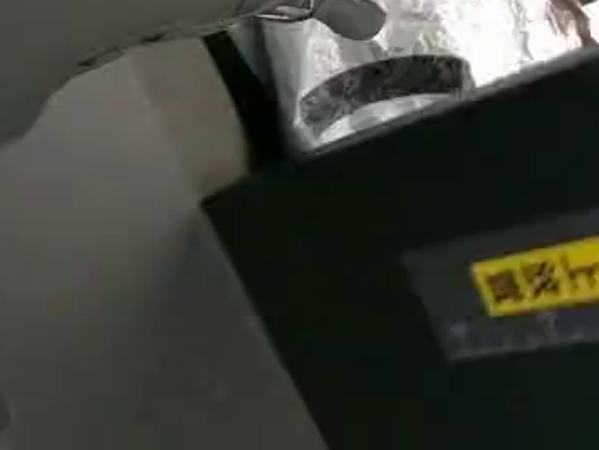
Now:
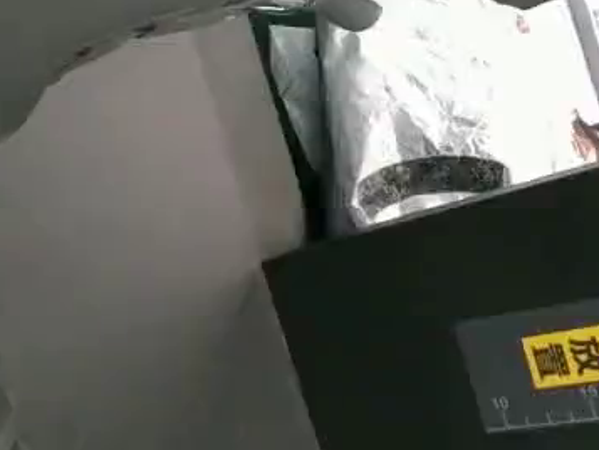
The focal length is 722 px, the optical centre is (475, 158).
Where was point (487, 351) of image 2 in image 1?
[438, 280]
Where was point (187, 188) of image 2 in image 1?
[99, 138]
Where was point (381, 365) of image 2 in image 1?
[337, 297]
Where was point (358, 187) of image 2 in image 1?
[300, 104]
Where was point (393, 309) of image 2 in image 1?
[339, 242]
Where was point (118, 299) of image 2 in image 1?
[32, 272]
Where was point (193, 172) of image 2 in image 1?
[105, 117]
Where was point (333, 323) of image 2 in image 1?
[282, 258]
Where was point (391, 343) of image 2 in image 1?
[343, 275]
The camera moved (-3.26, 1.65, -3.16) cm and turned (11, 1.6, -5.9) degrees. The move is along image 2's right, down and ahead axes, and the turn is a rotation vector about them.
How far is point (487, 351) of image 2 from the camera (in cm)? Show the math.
Match in image 1: (438, 280)
Lens distortion: small
With the camera's turn undone = (438, 280) rotated by (-11, -1.6, 5.9) degrees = (395, 424)
Shift in x = 395 - 487 = -92 px
Pixels from centre = 395 - 475 = -80 px
Depth = (focal length · move right - pixels from centre · move ahead) / shift = (722 · (-3.26) - (-80) · (-3.16)) / (-92) = (-2353.72 - 252.8) / (-92) = -2606.52 / (-92) = 28.3 cm
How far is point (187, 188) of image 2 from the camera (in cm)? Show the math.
Match in image 1: (99, 138)
Lens distortion: small
With the camera's turn undone = (99, 138) rotated by (-11, -1.6, 5.9) degrees = (67, 237)
Shift in x = 67 - 187 = -120 px
Pixels from centre = 67 - 475 = -408 px
Depth = (focal length · move right - pixels from centre · move ahead) / shift = (722 · (-3.26) - (-408) · (-3.16)) / (-120) = (-2353.72 - 1289.28) / (-120) = -3643 / (-120) = 30.4 cm
